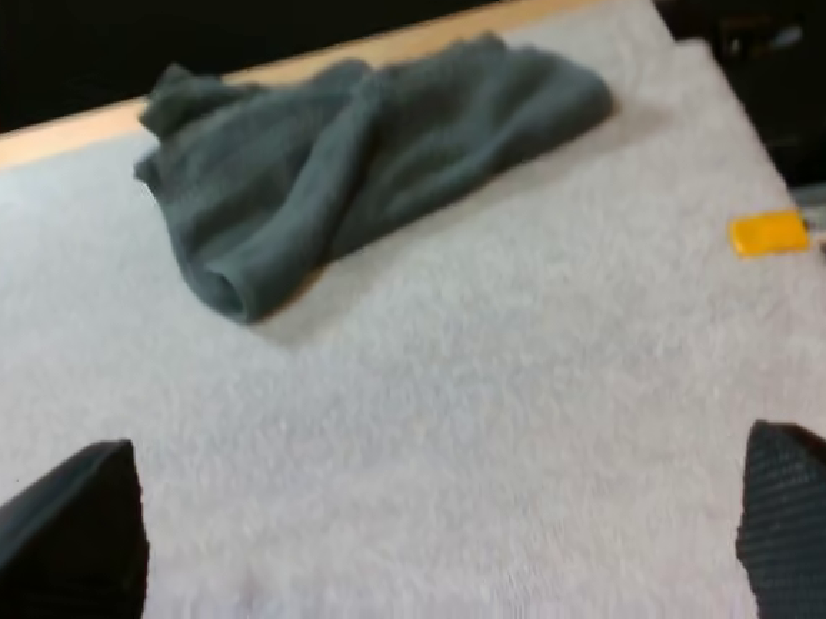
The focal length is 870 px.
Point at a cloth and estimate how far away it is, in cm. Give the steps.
Pixel: (275, 182)
Opposite edges: (166, 222), (489, 35)
Apparent size = √((489 − 166)² + (222 − 35)²) = 373 px
Real size ≈ 20.9 cm
Depth = focal length × real size ÷ apparent size = 870 × 20.9 ÷ 373 = 48.7 cm
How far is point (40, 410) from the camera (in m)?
0.441
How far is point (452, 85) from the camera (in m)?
0.478
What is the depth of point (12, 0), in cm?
87.0
